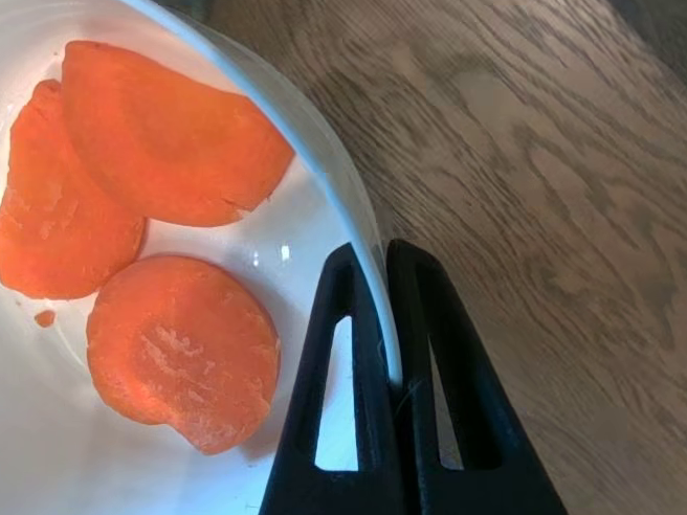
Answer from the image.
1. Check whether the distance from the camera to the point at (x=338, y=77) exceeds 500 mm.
yes
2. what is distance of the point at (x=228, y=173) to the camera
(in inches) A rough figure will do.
Looking through the camera, the point at (x=228, y=173) is about 5 in away.
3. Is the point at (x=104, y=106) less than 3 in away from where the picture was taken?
no
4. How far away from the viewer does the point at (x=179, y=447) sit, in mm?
The depth of the point at (x=179, y=447) is 158 mm.
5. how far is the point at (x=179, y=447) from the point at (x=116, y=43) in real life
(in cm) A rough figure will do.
The direct distance between the point at (x=116, y=43) and the point at (x=179, y=447) works out to 9 cm.
